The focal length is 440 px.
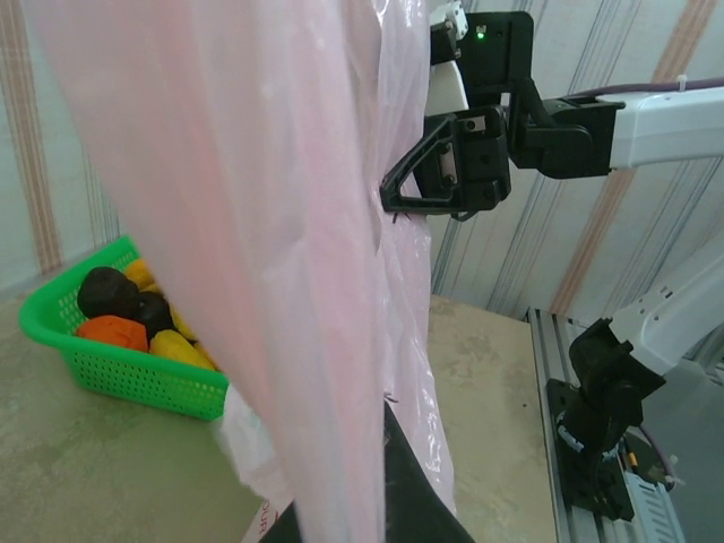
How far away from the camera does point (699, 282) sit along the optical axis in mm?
407

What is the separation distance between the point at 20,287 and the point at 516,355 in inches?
29.18

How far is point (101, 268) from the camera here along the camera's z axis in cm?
48.8

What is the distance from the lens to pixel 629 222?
71.6 cm

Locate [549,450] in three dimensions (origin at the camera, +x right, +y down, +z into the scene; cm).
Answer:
(22.8, 21.6, 51.9)

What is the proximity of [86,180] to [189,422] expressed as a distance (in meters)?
0.461

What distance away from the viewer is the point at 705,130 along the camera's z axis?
13.92 inches

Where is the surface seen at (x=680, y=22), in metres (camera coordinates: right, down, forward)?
(0.442, -0.337, 0.598)

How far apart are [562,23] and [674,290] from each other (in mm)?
430

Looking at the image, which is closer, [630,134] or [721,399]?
[630,134]

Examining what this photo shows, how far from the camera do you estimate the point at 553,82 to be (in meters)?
0.666

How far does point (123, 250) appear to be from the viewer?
558 mm

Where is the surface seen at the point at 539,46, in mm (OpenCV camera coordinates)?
(272, -331, 653)

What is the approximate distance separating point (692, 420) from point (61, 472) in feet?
2.539

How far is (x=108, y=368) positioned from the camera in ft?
1.401

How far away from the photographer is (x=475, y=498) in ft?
1.458

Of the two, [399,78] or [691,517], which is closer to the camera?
[399,78]

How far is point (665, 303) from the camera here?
16.94 inches

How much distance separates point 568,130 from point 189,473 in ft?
1.478

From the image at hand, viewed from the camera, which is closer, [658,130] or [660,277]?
[658,130]

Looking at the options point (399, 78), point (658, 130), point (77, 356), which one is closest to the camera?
point (399, 78)

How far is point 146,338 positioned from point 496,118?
41.9 centimetres

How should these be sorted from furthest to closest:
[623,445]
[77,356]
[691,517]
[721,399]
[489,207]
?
[721,399]
[623,445]
[691,517]
[77,356]
[489,207]
